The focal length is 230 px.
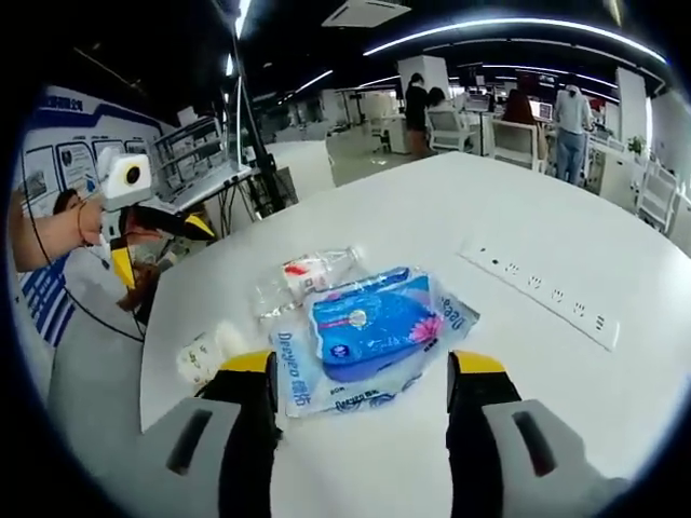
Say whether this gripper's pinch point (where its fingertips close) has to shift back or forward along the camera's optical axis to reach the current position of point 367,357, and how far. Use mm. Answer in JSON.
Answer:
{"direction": "forward", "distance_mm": 84}

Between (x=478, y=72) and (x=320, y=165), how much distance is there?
2.630m

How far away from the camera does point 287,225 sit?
531mm

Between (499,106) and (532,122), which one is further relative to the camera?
(499,106)

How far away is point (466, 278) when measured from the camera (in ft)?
0.952

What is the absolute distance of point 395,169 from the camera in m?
0.744

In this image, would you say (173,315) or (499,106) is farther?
(499,106)

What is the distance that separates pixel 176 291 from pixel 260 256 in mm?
226

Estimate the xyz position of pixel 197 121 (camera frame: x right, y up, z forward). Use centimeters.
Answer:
(-328.2, 265.5, 324.5)

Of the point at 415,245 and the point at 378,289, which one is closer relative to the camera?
the point at 378,289

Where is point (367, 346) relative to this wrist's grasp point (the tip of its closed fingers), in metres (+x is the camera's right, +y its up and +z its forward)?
(-0.001, -0.043, 0.092)

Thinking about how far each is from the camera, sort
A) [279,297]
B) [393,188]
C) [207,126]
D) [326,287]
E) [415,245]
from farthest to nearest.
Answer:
1. [207,126]
2. [393,188]
3. [415,245]
4. [326,287]
5. [279,297]

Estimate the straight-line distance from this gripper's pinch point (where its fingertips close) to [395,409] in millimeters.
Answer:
105

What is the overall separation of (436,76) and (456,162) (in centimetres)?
476.4

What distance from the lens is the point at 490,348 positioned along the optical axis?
19.9cm

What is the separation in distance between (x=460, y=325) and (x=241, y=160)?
0.552 meters

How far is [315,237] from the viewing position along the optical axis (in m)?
0.454

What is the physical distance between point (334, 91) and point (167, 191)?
4199mm

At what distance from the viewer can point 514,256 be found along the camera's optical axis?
0.303 meters

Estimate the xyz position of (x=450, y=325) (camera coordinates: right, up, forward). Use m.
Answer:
(0.100, -0.080, 0.221)

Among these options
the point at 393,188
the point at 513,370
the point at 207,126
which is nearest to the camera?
the point at 513,370

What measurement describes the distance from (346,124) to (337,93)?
0.809 m

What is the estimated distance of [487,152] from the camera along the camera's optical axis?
290.4 centimetres

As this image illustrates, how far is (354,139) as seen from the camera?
4578mm

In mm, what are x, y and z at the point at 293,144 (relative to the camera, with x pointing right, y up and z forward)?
(-721, 1204, 2306)

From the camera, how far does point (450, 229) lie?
1.297 ft

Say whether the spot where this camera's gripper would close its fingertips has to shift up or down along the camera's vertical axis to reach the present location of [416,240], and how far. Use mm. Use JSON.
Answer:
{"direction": "up", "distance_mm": 74}
